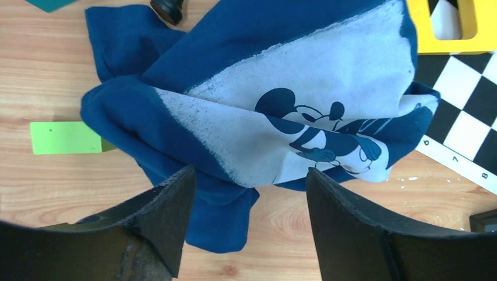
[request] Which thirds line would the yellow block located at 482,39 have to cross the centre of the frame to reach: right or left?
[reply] Left
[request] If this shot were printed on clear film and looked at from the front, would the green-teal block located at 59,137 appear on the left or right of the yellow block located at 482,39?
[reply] Left
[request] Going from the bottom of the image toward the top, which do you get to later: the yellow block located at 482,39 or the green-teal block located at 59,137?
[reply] The yellow block
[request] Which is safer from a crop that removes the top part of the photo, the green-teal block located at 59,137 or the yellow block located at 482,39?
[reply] The green-teal block
